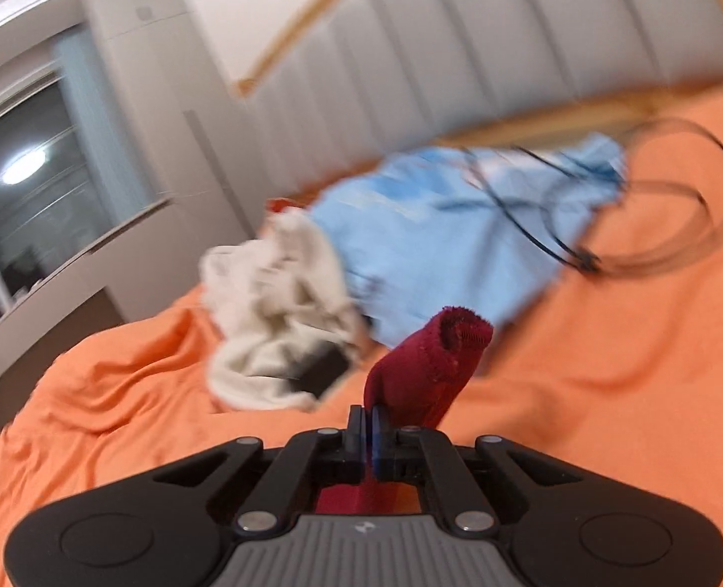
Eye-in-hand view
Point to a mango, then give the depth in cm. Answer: Not in frame
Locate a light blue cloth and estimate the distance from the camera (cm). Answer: [451, 228], 32.9 centimetres
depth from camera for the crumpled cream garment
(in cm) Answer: 47.2 centimetres
